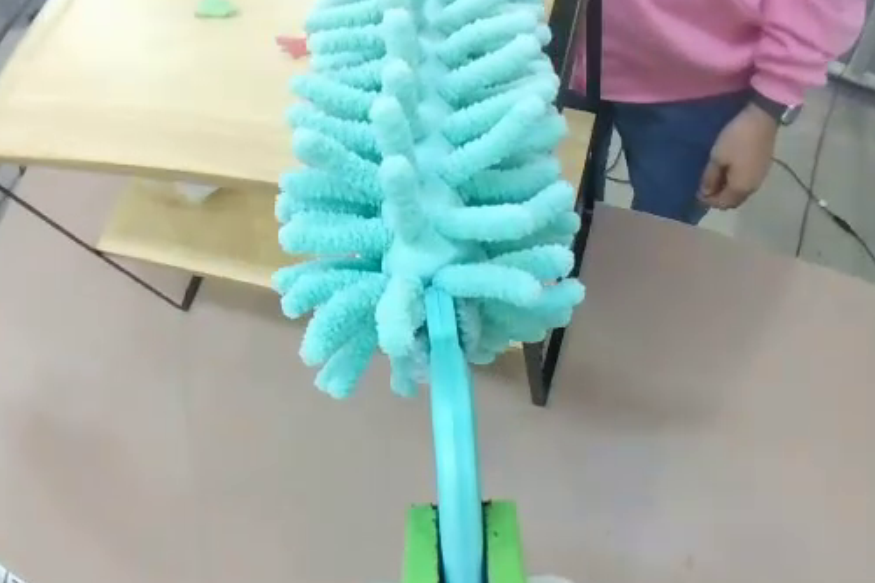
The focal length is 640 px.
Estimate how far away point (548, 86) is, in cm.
14.3
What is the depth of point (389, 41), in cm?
14.5
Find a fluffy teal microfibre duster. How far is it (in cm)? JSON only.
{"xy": [427, 123], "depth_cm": 14.7}
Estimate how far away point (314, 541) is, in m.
0.569
